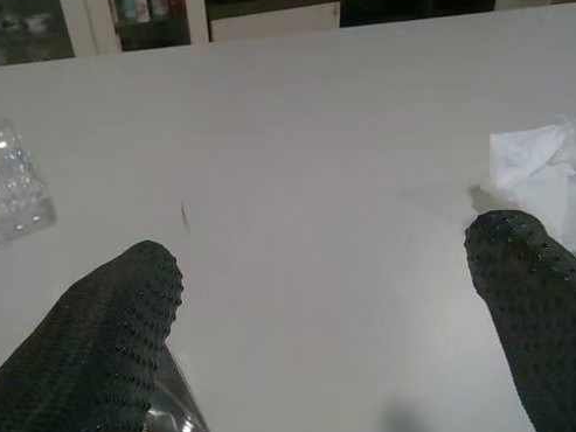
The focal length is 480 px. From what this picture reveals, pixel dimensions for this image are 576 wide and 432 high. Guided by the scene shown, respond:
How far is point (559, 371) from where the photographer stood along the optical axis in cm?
7.0

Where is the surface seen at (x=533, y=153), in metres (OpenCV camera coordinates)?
(0.137, -0.035, 0.266)

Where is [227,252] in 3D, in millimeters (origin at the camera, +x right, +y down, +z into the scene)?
(-31, 19, 241)

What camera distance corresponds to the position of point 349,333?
0.644 ft

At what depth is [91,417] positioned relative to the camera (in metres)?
0.063

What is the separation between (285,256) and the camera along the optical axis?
0.782 feet

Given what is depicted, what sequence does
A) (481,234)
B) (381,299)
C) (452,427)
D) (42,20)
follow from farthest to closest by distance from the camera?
(42,20) > (381,299) > (452,427) > (481,234)

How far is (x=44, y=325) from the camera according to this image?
6.9 centimetres

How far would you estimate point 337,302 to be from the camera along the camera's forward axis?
21.1cm

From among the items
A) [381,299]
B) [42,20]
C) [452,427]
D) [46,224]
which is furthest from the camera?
[42,20]

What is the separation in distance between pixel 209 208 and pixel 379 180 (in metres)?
0.107

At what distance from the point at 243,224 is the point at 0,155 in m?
0.135

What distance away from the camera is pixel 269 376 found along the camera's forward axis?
0.179 m

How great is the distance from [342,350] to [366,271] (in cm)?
5.0

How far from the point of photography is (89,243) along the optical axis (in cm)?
25.5

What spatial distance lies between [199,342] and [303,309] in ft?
0.152

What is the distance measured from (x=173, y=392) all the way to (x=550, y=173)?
0.232 metres

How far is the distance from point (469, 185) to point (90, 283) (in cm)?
26.0

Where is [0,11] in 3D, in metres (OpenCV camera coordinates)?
(-0.656, -0.468, 1.091)

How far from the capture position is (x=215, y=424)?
0.537ft

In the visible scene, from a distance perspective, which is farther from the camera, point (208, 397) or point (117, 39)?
point (117, 39)

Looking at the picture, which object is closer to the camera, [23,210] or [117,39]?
[23,210]
